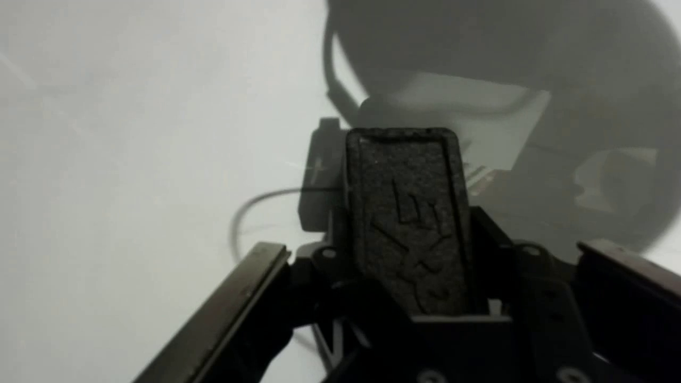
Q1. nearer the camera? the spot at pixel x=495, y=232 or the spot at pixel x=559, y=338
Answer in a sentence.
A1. The spot at pixel x=559, y=338 is closer.

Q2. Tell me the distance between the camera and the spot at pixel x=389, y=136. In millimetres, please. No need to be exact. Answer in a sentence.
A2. That's 164 millimeters.

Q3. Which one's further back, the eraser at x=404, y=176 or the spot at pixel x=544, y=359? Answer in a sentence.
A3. The more distant is the eraser at x=404, y=176.

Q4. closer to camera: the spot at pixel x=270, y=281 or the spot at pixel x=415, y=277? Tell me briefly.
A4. the spot at pixel x=270, y=281

